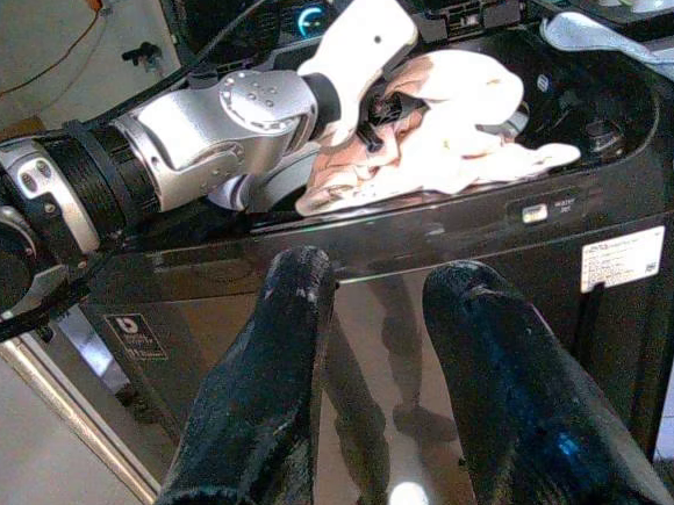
In terms of distance to the camera, between the spot at (439, 128) and the spot at (298, 118) the larger belongs to the spot at (439, 128).
The distance separating the spot at (72, 278) and the spot at (439, 128) is roughly 27.4 centimeters.
Between the spot at (510, 353) and the spot at (334, 181), the more distant from the lens is the spot at (334, 181).
Of the spot at (72, 278) and the spot at (298, 136), the one sitting further away is the spot at (298, 136).
